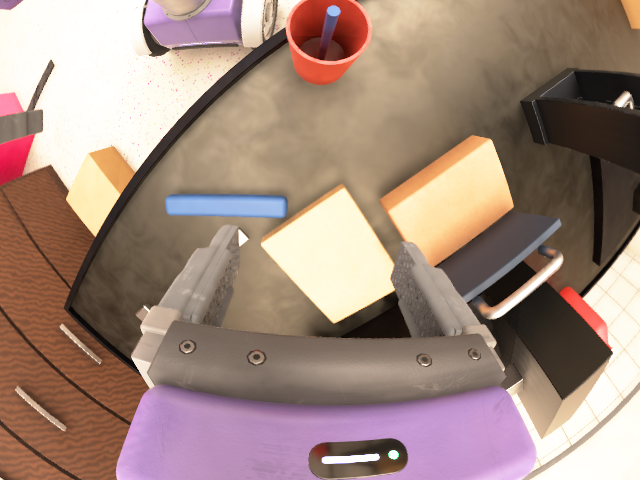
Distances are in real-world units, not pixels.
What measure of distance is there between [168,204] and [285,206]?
0.555ft

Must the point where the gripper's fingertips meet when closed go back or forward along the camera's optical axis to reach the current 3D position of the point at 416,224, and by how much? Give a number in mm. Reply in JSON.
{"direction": "forward", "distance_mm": 171}

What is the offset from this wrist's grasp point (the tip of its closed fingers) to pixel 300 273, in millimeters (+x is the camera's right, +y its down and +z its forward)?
(-28, 41, 225)

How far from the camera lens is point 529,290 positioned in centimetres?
18.8

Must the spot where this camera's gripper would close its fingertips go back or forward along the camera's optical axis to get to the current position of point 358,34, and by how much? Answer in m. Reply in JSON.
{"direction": "forward", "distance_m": 0.033}

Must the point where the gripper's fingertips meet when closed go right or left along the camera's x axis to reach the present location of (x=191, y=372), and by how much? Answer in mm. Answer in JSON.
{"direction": "left", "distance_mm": 29}

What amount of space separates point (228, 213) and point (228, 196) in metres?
0.023

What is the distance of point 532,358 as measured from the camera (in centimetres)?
21.0

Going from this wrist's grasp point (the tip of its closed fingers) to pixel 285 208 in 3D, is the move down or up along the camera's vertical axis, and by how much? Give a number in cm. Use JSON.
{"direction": "up", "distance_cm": 5.0}

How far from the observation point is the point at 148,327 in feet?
0.217

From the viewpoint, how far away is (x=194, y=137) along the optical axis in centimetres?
30.5

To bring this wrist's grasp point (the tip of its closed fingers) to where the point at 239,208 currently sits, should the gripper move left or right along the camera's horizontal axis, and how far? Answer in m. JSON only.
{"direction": "left", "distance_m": 0.106}

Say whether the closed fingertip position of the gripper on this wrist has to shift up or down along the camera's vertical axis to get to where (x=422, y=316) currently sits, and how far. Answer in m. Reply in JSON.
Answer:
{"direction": "down", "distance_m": 0.028}

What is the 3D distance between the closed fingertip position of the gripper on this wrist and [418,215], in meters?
0.213

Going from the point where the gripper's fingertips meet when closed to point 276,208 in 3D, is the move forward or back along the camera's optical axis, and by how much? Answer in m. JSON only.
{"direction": "forward", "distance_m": 0.182}

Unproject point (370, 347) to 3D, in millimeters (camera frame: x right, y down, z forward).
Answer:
(13, 28, 64)

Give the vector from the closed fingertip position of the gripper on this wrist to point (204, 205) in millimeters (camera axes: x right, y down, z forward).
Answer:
(-156, -55, 174)

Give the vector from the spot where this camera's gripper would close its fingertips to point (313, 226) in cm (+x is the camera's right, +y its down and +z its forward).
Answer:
(-0.8, -2.6, 19.3)

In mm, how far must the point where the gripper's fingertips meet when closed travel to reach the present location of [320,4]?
211

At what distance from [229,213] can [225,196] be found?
0.024 metres
